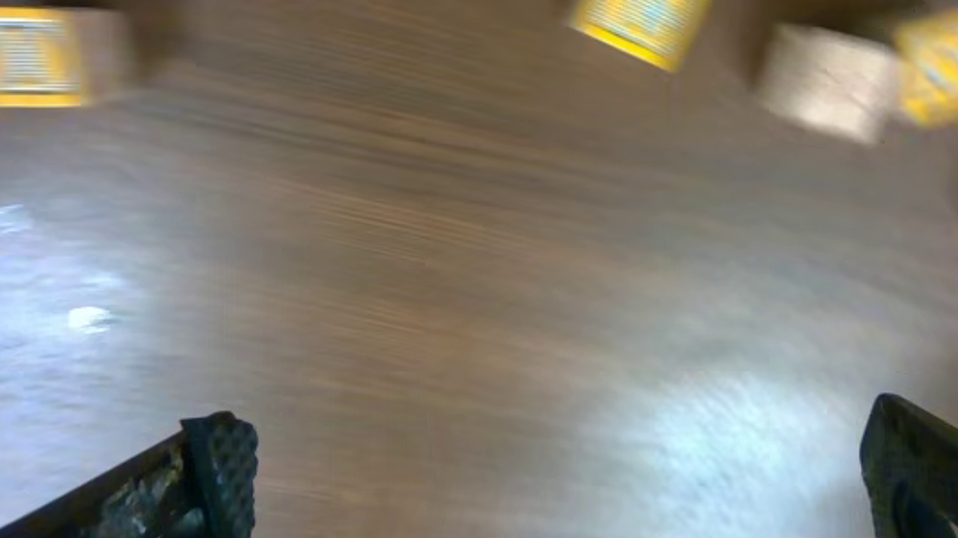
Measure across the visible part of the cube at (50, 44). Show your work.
Physical size: about 3.0 cm
Endpoints: (50, 9), (50, 106)
Size in pixels = 106 - 9 = 97 px
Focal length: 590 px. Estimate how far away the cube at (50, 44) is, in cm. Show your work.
Depth = focal length * physical size / size in pixels = 590 * 3.0 / 97 = 18.2 cm
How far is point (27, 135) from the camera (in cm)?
21.9
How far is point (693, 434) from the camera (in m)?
0.29
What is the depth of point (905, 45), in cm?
19.9
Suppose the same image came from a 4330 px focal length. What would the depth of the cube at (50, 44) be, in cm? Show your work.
Depth = focal length * physical size / size in pixels = 4330 * 3.0 / 97 = 133.9 cm
